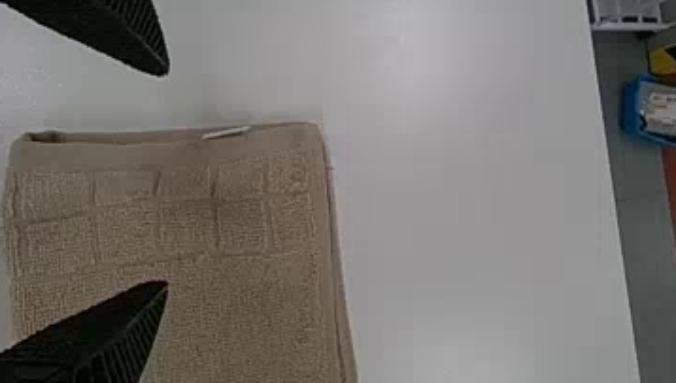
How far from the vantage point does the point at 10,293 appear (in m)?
0.20

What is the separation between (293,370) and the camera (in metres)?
0.25

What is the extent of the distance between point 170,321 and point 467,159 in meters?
0.23

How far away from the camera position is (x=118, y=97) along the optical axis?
21.7 cm

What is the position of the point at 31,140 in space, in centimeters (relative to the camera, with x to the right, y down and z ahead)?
(-15.6, -2.6, 20.2)

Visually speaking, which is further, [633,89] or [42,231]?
[633,89]

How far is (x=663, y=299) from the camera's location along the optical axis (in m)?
1.66

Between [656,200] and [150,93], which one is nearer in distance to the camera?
[150,93]

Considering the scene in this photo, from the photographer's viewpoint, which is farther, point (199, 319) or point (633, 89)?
point (633, 89)

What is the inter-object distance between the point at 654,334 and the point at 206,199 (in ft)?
6.55

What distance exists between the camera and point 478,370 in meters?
0.30

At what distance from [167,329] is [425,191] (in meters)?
0.18

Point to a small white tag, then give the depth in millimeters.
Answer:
(225,131), 236 millimeters

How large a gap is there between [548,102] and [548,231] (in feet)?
0.35

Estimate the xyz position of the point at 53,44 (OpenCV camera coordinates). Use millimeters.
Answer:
(-148, -77, 206)

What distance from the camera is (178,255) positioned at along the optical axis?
0.23 metres

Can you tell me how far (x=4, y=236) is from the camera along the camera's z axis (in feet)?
0.64

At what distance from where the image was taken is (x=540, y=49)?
33.7 centimetres
